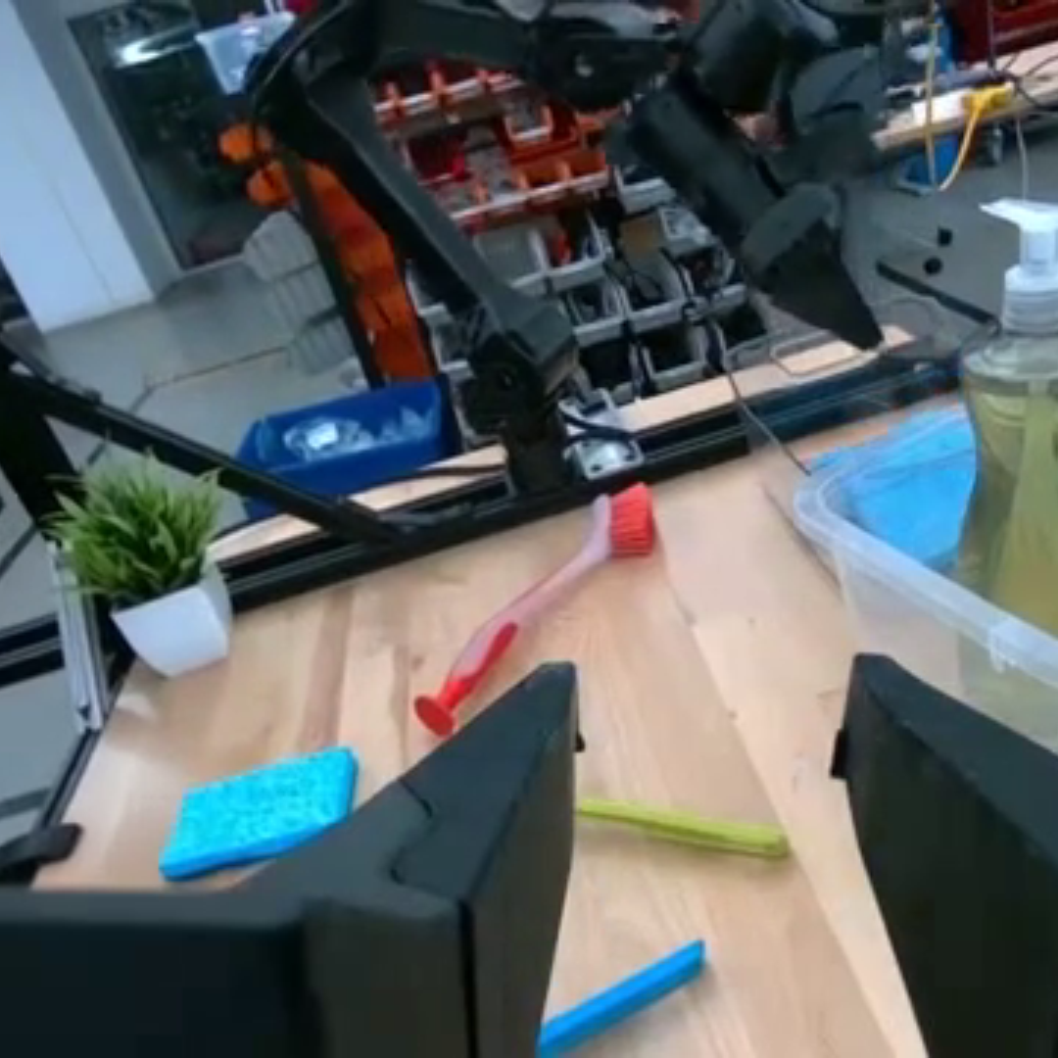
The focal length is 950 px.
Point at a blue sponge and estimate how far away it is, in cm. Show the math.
Location: (263, 809)
Opposite edges: (164, 844), (352, 785)
Size in the image = √((352 - 164)² + (844 - 785)²) = 197 px
Real size ≈ 10.9 cm
Depth = focal length × real size / size in the image = 950 × 10.9 / 197 = 52.6 cm
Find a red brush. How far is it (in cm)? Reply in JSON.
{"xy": [621, 539], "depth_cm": 69.7}
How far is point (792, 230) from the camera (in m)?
0.526
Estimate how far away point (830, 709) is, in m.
0.517
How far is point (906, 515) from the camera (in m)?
0.449
